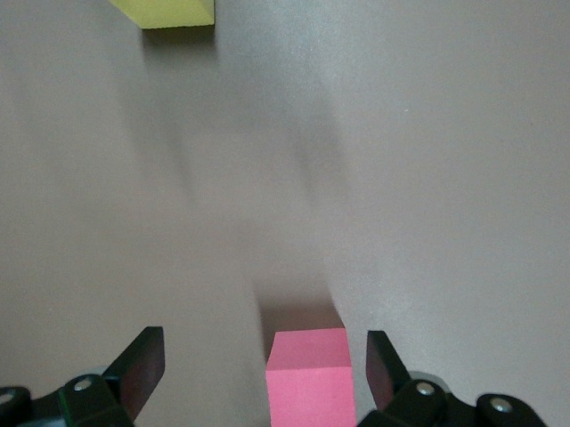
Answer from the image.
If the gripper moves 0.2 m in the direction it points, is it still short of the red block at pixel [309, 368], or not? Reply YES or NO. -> NO
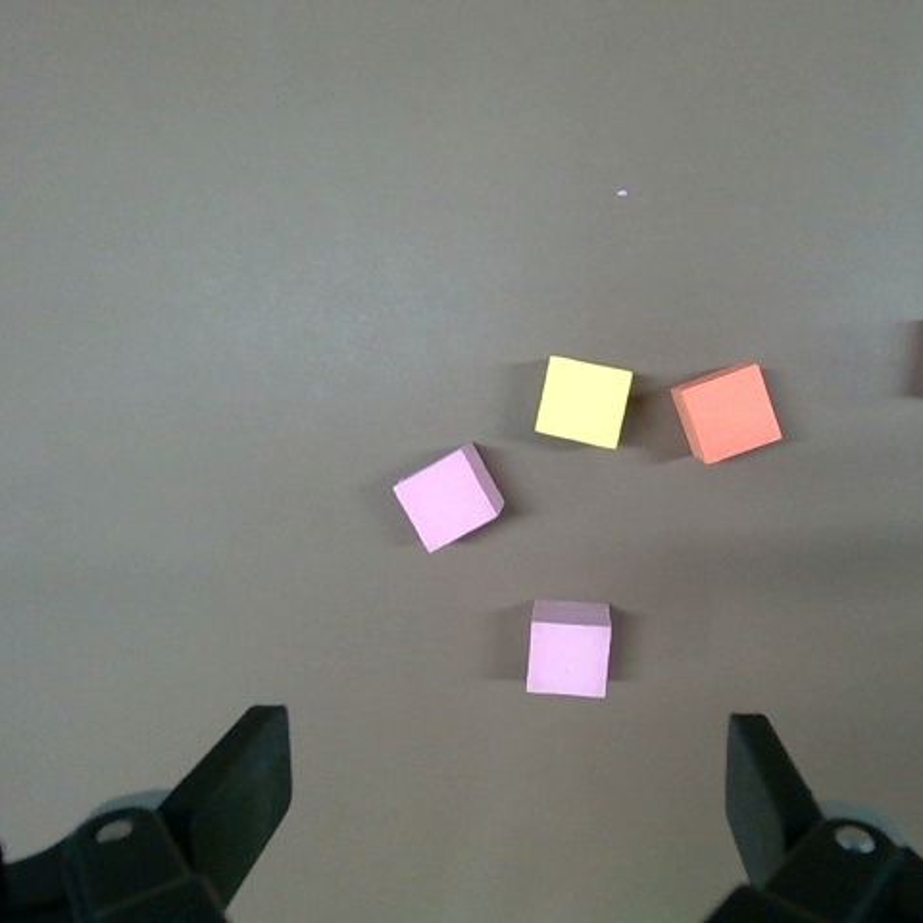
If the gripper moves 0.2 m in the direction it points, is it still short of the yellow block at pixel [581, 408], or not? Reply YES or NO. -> YES
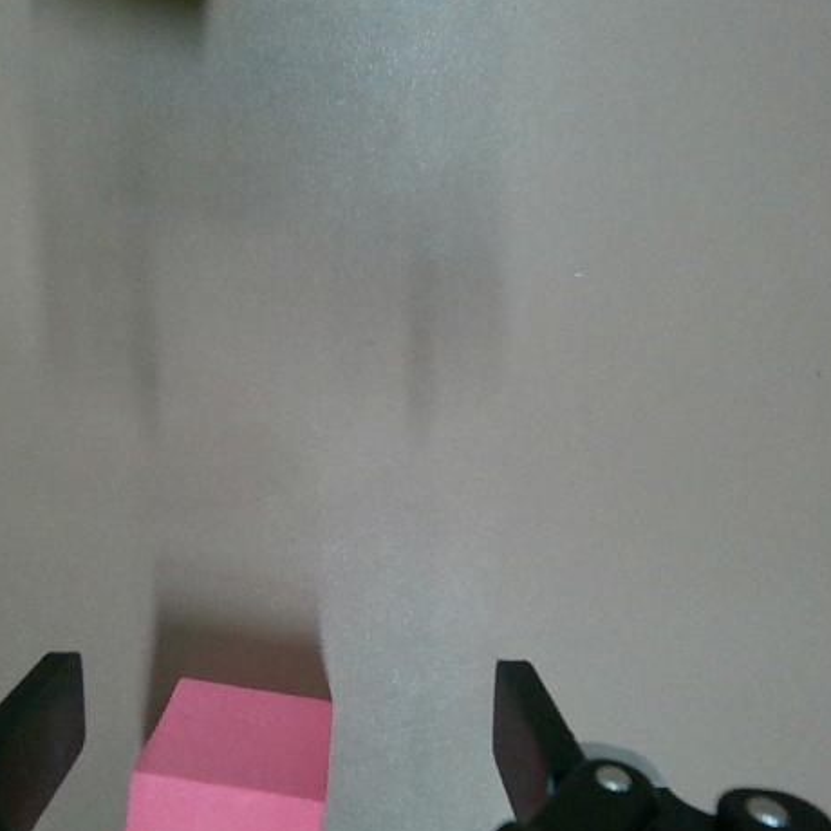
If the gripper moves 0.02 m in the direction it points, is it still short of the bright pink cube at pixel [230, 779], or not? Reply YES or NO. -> YES
